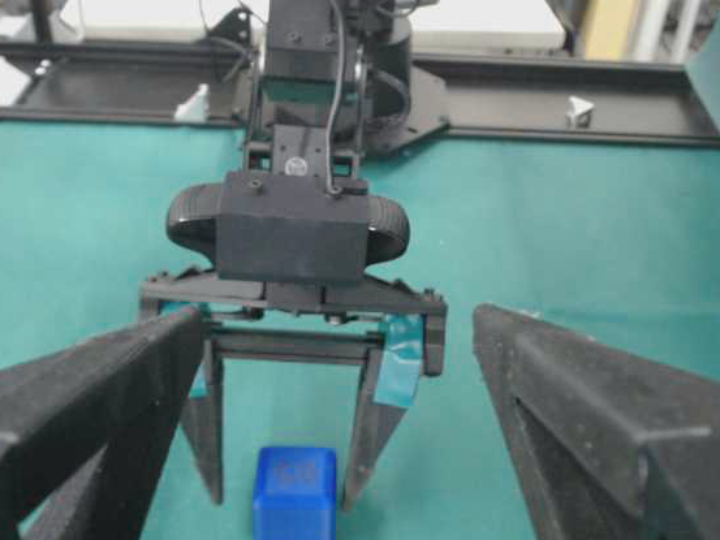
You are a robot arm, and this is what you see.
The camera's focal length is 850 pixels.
**Any idea how far point (86,224) is from point (524,9) (mm)? Leave out the unit.**
686

**Is there a black frame rail in view? Yes or no?**
Yes.

**What's the length of the vector from point (695,112) to point (159,60) (mm)? Leave out the unit.**
525

**Tell me whether the block is closer to the camera than point (82,56). Yes or no? Not visible? Then just say n/a.**
Yes.

